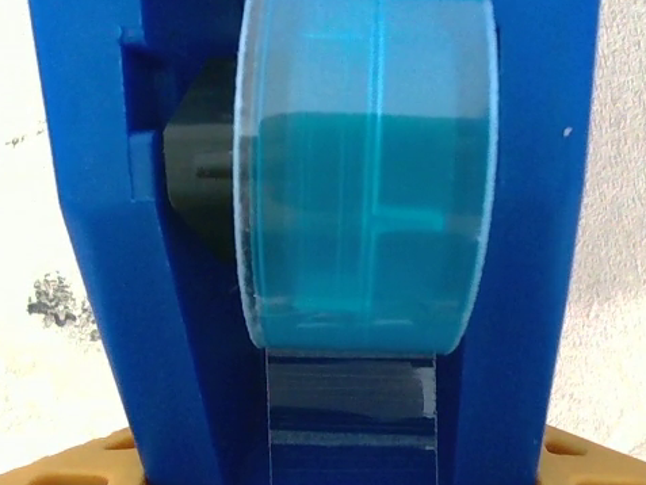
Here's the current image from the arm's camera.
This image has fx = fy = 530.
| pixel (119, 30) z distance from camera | 5 cm |
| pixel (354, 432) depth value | 8 cm |
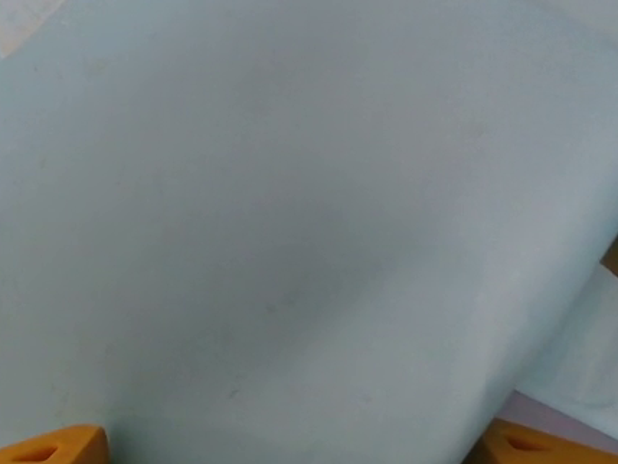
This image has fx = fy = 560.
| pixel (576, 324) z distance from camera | 12 cm |
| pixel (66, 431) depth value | 8 cm |
